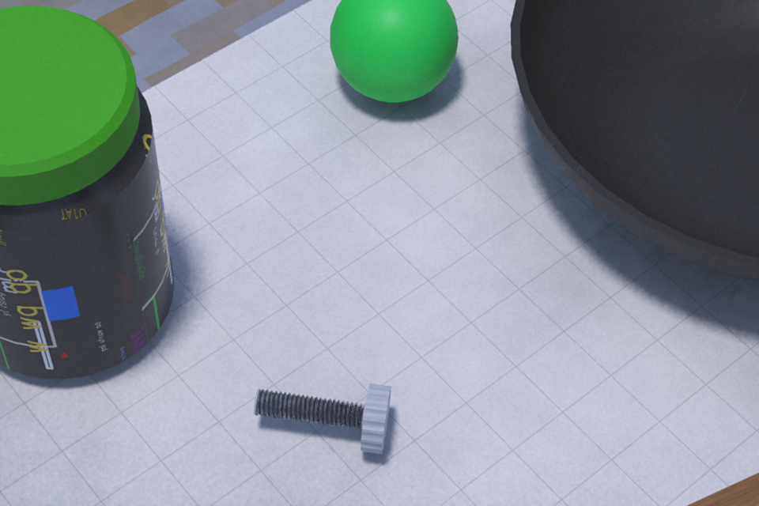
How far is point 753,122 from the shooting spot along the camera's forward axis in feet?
1.578

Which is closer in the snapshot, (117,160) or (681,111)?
(117,160)

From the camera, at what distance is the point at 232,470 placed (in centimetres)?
40.1

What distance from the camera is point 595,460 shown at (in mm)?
407

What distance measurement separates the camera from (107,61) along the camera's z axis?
1.183 feet

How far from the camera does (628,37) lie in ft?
1.626

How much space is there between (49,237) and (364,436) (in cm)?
10.2

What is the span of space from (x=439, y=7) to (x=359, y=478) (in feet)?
0.514

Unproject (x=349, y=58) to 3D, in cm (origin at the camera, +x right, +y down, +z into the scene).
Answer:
(-1.0, -6.3, 46.1)

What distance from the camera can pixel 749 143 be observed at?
47.5 centimetres

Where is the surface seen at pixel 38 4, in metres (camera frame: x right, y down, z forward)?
(-0.404, -0.294, 1.687)

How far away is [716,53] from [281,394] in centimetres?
20.6

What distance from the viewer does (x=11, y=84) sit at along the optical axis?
0.355m

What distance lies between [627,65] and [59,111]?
219mm

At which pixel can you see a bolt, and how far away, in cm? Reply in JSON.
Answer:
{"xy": [333, 413], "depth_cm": 40.0}

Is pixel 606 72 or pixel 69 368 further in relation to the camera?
pixel 606 72

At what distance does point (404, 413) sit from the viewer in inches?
16.30

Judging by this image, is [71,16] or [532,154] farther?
[532,154]
